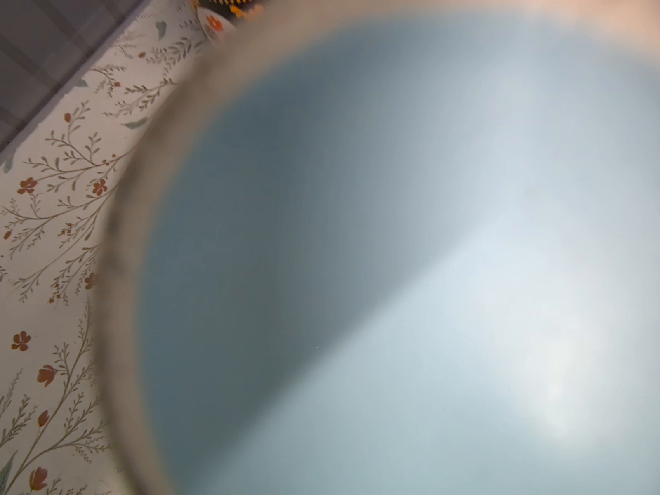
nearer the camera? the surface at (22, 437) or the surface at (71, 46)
surface at (22, 437)
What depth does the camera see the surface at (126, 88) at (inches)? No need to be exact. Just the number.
12
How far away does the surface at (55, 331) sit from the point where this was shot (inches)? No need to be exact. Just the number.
10
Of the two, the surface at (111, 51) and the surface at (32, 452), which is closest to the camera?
surface at (32, 452)
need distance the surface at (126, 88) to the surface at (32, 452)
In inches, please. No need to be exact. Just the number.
13
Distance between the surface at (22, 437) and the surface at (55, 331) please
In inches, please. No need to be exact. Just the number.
3
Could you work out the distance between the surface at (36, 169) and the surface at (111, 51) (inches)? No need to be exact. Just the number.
6
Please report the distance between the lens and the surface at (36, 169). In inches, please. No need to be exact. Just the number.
12
